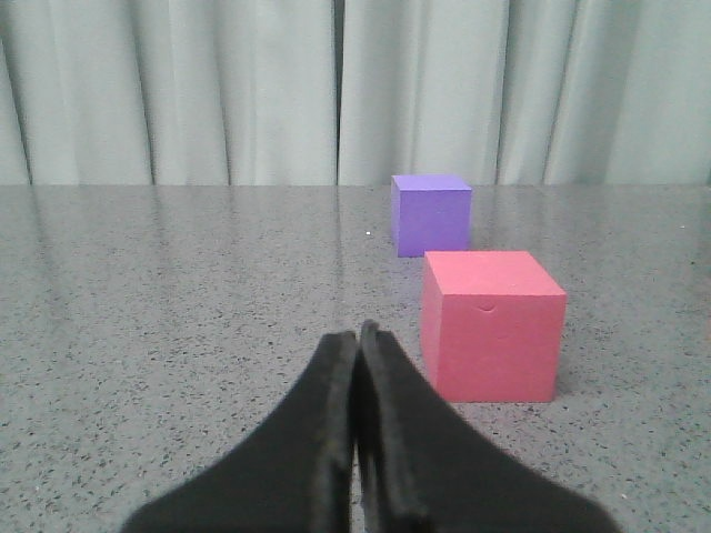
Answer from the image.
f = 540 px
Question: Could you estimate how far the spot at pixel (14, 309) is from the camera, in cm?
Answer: Close to 37.7 cm.

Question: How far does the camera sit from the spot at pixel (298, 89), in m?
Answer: 0.696 m, roughly.

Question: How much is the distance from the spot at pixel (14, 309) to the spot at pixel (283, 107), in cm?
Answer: I'd say 41.8 cm.

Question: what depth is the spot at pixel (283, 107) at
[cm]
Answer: Roughly 70.4 cm from the viewpoint.

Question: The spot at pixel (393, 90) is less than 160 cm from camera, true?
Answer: Yes

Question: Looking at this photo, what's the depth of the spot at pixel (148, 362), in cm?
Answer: I'd estimate 31.3 cm.

